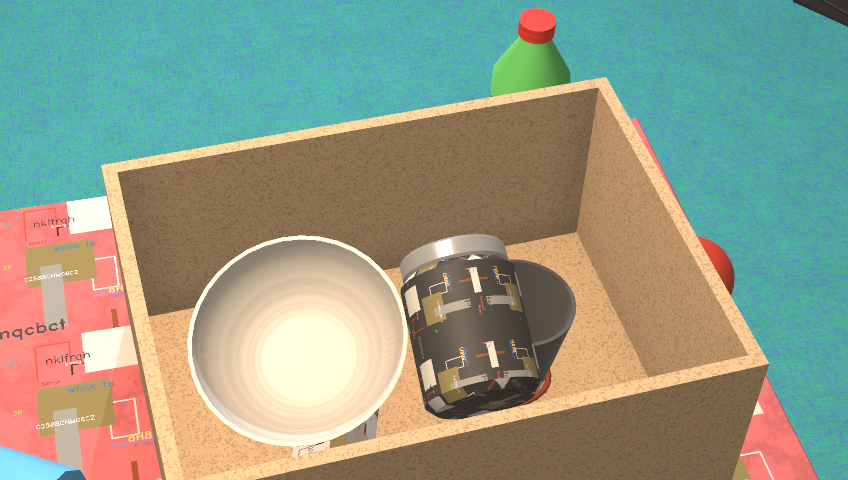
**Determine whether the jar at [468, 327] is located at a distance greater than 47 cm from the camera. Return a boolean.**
True

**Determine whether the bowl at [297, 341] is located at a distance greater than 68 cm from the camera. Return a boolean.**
True

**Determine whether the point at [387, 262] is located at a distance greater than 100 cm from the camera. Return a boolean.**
True

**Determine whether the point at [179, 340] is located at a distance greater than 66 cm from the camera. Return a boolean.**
True

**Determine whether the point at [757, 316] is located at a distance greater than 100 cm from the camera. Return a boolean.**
True

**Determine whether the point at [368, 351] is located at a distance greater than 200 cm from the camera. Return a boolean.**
False

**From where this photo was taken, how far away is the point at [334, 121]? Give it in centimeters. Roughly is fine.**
244 cm.

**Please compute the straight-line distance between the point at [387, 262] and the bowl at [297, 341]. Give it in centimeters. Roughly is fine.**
19 cm.

